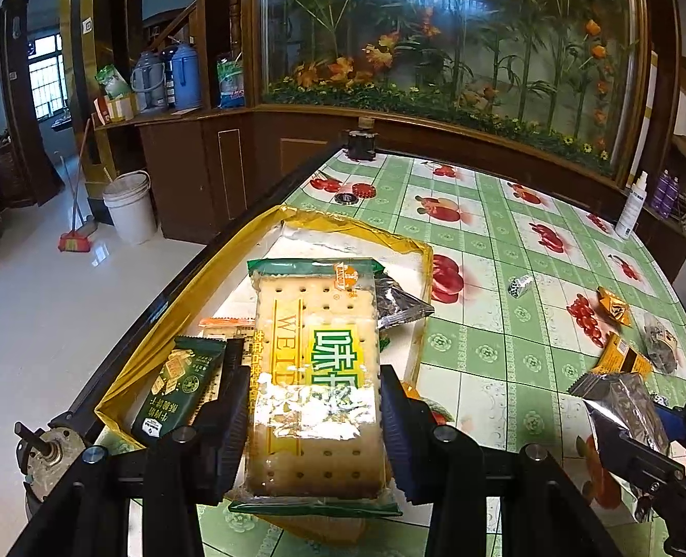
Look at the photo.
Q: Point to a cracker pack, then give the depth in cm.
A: (316, 386), 10.4 centimeters
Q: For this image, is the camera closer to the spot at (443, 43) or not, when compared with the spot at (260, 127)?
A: yep
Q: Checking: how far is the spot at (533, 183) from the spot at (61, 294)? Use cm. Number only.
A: 244.2
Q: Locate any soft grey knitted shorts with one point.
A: soft grey knitted shorts not found
